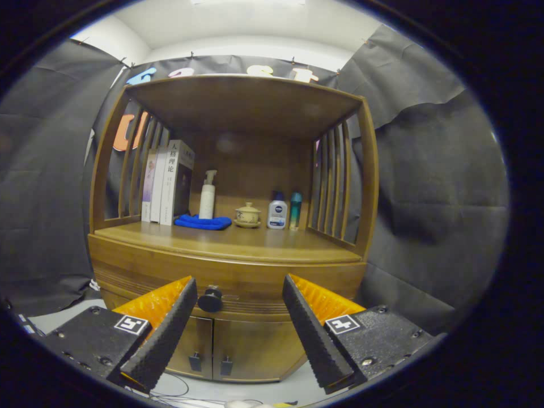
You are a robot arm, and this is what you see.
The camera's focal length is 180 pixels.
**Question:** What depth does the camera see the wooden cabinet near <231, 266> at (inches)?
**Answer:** Depth: 9.9 inches.

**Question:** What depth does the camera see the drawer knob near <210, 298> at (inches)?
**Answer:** Depth: 8.4 inches.

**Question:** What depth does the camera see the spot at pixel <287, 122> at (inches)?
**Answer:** Depth: 19.6 inches.

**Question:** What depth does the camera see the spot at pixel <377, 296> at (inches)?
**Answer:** Depth: 27.5 inches.

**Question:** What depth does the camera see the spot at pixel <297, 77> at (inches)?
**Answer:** Depth: 34.3 inches.

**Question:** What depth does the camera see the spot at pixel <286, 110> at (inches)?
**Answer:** Depth: 16.6 inches.

